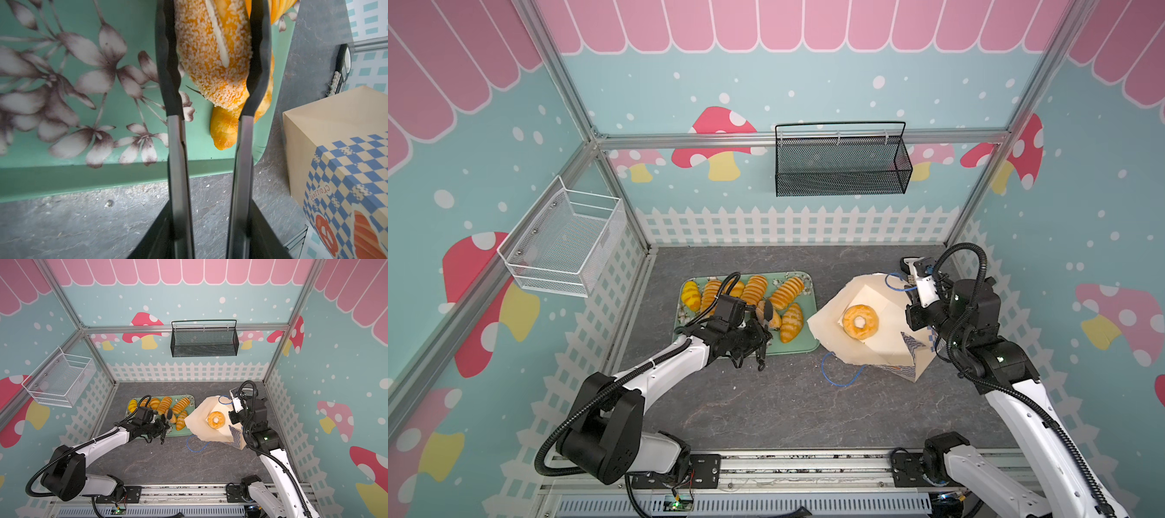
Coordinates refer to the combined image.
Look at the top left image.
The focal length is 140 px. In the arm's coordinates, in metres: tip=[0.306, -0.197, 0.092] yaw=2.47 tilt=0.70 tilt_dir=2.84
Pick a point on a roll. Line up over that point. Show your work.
Roll: at (223, 132)
Going straight down, the gripper lands at: (163, 163)
Error right in the image ≈ 0.062 m
Error up in the image ≈ 0.026 m
Image right, in the arm's axes = (cos(yaw), sin(yaw)) = (cos(2.47), sin(2.47)) = (-0.783, 0.622)
Image up, in the arm's axes = (-sin(yaw), cos(yaw)) = (-0.622, -0.783)
Move = error right * image right + error up * image up = 0.062 * (-0.783, 0.622) + 0.026 * (-0.622, -0.783) = (-0.065, 0.018) m
Target = tip + move = (0.306, -0.197) + (-0.065, 0.018) = (0.241, -0.179) m
Distance to move = sqrt((-0.065)^2 + 0.018^2) = 0.067 m
Already lined up (within 0.02 m)? 0.067 >= 0.02, so no
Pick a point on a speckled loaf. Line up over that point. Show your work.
Speckled loaf: at (213, 56)
Going straight down, the gripper lands at: (163, 163)
Error right in the image ≈ 0.020 m
Error up in the image ≈ 0.092 m
Image right, in the arm's axes = (cos(yaw), sin(yaw)) = (cos(2.47), sin(2.47)) = (-0.783, 0.622)
Image up, in the arm's axes = (-sin(yaw), cos(yaw)) = (-0.622, -0.783)
Move = error right * image right + error up * image up = 0.020 * (-0.783, 0.622) + 0.092 * (-0.622, -0.783) = (-0.073, -0.060) m
Target = tip + move = (0.306, -0.197) + (-0.073, -0.060) = (0.233, -0.257) m
Distance to move = sqrt((-0.073)^2 + (-0.060)^2) = 0.094 m
Already lined up (within 0.02 m)? 0.094 >= 0.02, so no
